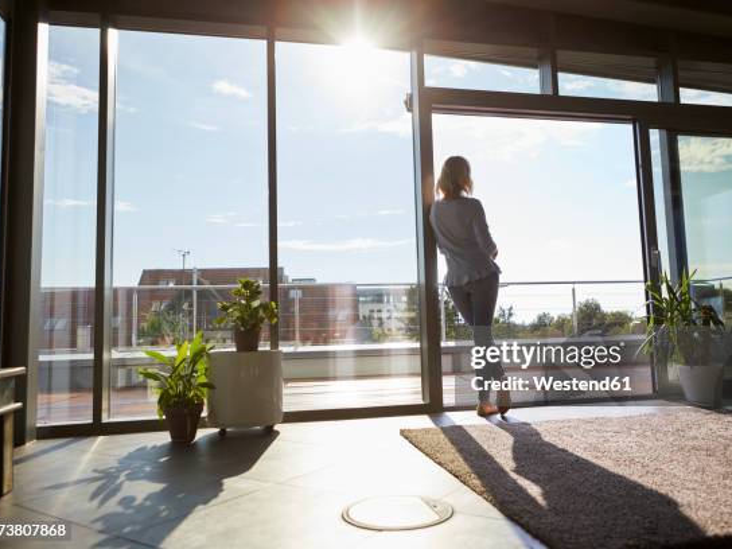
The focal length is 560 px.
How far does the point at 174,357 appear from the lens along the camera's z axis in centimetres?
295

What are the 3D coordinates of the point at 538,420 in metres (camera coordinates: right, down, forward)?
(0.94, 0.79, 3.01)

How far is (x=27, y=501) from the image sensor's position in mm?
1816

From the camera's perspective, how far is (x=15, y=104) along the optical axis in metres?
2.89

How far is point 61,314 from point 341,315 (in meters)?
1.56

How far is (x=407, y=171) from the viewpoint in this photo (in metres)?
3.61

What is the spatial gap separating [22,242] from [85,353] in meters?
0.65

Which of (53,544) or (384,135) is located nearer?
(53,544)

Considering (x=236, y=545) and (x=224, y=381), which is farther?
(x=224, y=381)

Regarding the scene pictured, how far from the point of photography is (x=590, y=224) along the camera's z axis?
4314 mm

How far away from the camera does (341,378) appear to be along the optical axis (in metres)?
3.47

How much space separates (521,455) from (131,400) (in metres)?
2.15

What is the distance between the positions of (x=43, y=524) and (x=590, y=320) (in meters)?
4.13

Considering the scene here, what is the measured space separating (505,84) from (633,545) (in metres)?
3.12

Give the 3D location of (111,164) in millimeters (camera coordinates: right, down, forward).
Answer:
(-1447, -623, 3212)

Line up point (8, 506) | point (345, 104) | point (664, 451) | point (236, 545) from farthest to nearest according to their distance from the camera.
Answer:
point (345, 104) → point (664, 451) → point (8, 506) → point (236, 545)

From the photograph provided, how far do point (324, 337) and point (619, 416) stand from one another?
176 centimetres

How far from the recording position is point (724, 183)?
397cm

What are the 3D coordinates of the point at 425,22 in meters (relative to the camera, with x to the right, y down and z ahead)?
(0.38, -1.62, 3.57)

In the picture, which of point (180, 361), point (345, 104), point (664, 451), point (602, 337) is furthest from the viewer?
point (602, 337)

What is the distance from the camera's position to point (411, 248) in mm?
3576

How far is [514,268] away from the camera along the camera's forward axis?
425 centimetres

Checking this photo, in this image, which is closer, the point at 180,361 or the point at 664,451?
the point at 664,451
